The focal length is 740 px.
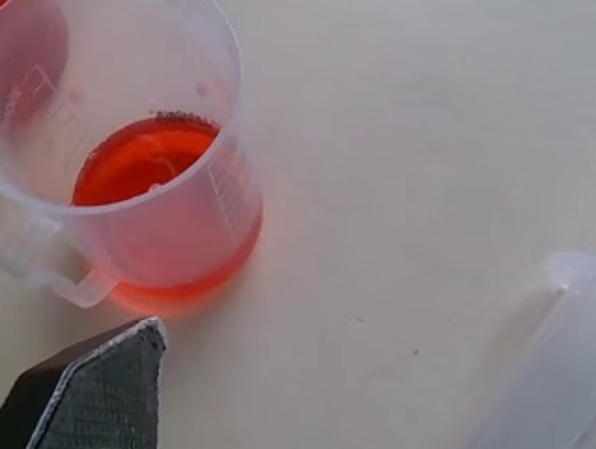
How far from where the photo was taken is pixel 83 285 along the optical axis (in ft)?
0.83

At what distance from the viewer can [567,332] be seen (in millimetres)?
255

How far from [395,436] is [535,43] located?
6.80 inches

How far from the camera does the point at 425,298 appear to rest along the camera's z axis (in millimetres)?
261

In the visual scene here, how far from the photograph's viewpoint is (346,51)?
0.30m

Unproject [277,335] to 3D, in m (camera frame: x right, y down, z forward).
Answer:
(-0.007, 0.039, 0.256)

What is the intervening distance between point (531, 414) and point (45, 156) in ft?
0.59

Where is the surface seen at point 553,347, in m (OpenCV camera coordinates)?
(0.090, 0.043, 0.252)

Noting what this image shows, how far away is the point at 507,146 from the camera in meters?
0.29

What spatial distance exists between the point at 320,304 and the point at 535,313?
7.7cm

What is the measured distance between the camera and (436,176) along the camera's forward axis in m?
0.28

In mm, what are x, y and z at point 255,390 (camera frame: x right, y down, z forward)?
(-14, 56, 249)

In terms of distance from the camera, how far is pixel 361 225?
0.891 feet

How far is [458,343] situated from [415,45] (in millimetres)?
125

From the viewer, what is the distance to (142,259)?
229mm

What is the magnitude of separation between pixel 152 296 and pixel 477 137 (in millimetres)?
138

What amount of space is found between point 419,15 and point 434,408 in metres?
0.16

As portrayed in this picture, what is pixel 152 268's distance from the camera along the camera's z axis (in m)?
0.24
